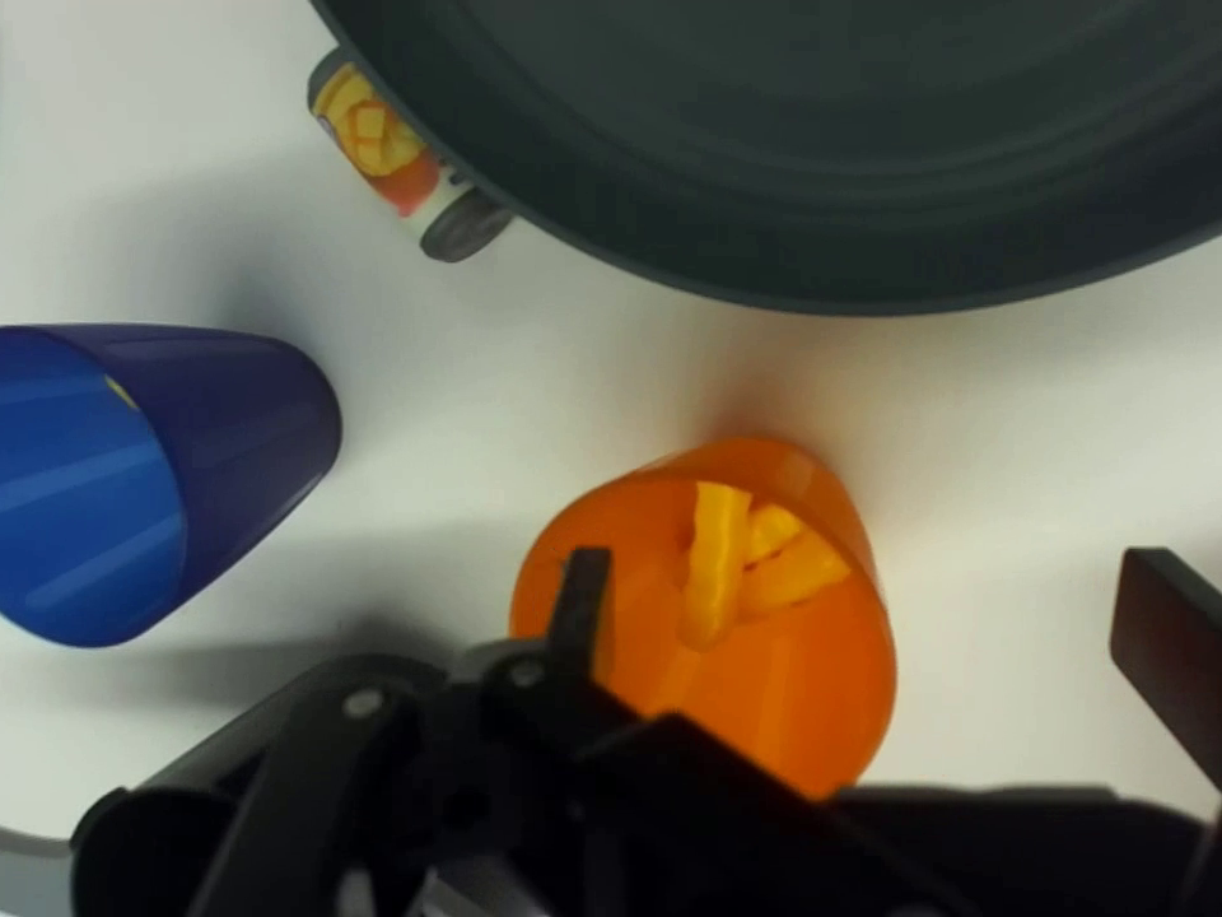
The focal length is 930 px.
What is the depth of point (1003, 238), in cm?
17.7
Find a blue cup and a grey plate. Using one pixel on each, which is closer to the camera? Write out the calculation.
Blue cup: at (55, 498), depth ~ 25.3 cm
Grey plate: at (882, 140), depth ~ 19.6 cm
Compare the depths: 19.6 < 25.3
Closer: grey plate
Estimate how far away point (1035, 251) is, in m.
0.17
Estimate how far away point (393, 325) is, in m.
0.27
